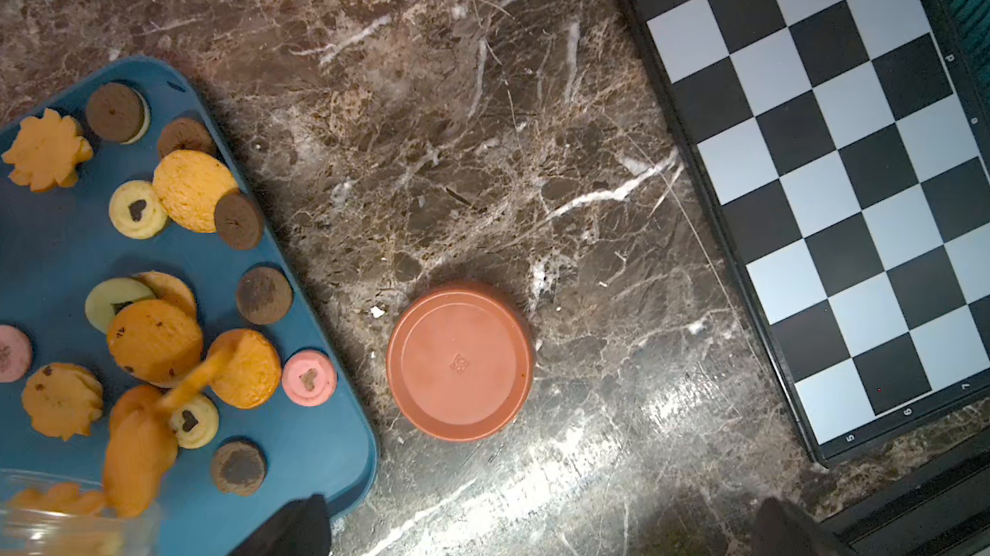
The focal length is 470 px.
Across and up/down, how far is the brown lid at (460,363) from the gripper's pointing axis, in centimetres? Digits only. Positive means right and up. -4.4, -7.7
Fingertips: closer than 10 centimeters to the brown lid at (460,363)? no
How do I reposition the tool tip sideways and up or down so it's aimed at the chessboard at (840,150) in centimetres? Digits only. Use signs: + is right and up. 15.1, 2.6
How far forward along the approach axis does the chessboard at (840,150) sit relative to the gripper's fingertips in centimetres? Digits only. 17.5
